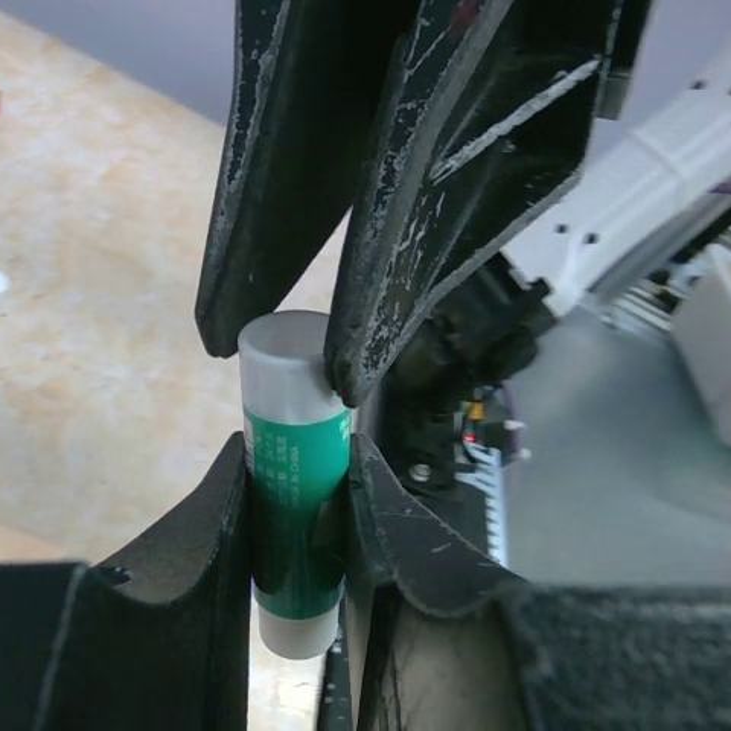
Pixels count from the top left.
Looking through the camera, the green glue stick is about 10.7cm away.
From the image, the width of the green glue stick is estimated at 1.5cm.
